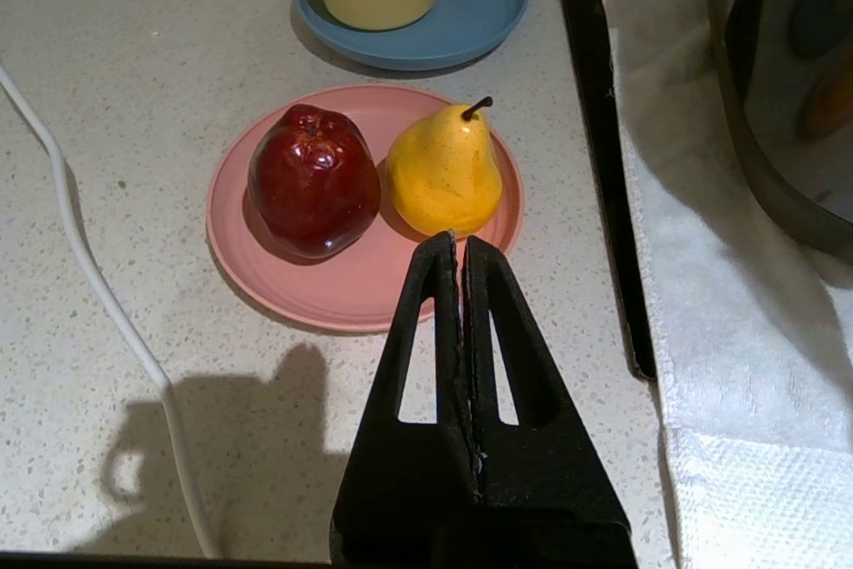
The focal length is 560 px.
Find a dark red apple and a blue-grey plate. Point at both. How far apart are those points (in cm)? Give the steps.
Dark red apple: pixel (313, 187), depth ≈ 27.9 cm
Blue-grey plate: pixel (474, 14), depth ≈ 47.4 cm
Gap across the image ≈ 20.9 cm
Depth gap = 47.4 − 27.9 = 19.5 cm
Total distance = √(gap across the image² + depth gap²) = √(20.9² + 19.5²) = 28.6 cm
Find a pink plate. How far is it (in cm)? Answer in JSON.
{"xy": [336, 295], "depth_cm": 32.0}
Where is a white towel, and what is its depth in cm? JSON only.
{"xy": [800, 340], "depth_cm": 31.3}
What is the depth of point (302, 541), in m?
0.258
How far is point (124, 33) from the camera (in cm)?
45.2
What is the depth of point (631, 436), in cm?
29.0
